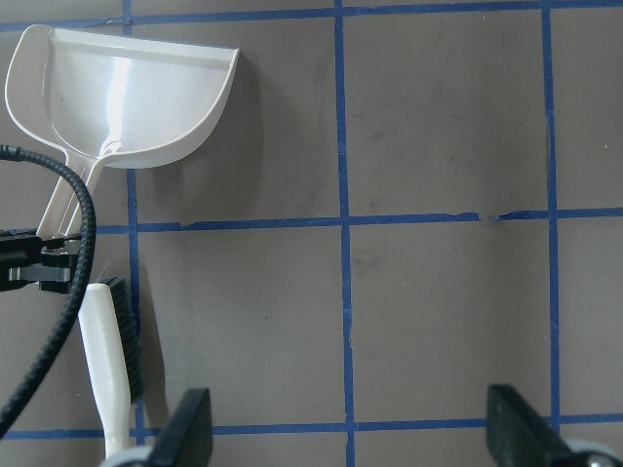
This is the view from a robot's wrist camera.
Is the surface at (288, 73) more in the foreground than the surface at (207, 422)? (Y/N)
N.
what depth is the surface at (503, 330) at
Approx. 514 mm.
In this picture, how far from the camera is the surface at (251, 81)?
Approx. 512 mm.
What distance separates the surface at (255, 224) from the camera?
Approx. 518 mm.
